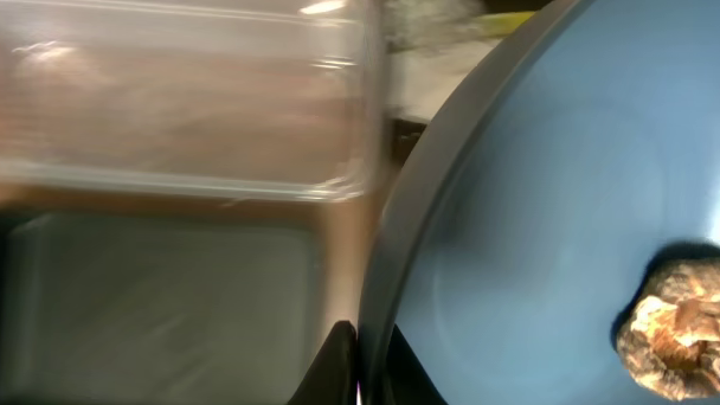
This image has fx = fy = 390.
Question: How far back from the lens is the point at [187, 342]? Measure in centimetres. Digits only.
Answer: 32.1

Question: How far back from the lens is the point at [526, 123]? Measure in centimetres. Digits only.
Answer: 11.1

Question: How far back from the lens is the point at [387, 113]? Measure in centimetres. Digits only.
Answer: 32.6

